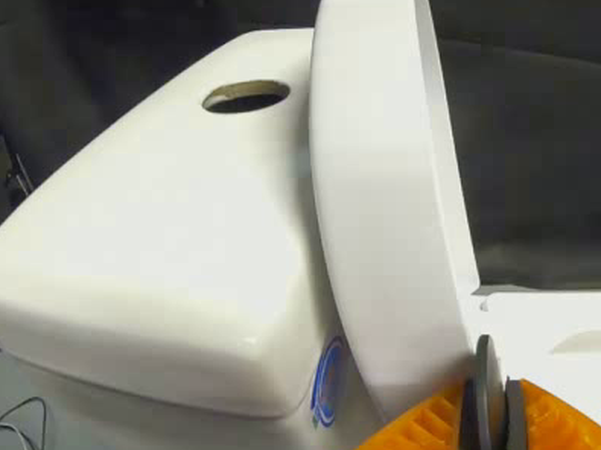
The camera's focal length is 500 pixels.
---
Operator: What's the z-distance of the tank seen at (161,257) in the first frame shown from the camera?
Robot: 138 mm
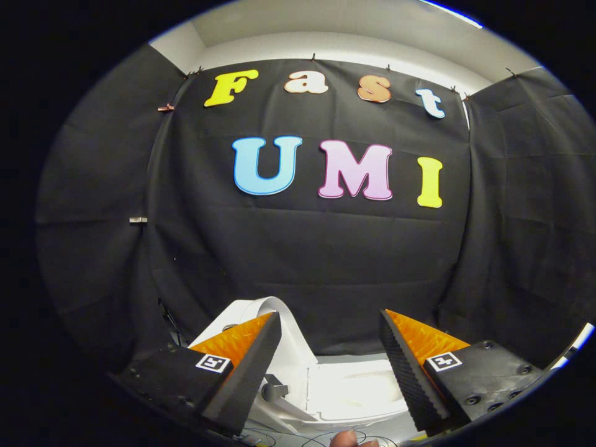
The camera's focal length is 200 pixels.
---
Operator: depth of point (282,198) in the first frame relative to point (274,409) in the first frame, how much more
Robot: 26 mm
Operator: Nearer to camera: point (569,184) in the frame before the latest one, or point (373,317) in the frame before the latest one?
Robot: Point (373,317) in the frame before the latest one
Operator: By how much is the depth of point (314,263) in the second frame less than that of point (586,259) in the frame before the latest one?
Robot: 154 mm
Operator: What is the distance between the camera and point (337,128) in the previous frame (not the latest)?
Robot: 130 mm
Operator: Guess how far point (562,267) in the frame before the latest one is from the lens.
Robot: 1054 mm
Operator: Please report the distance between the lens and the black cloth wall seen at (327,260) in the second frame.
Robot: 883 mm
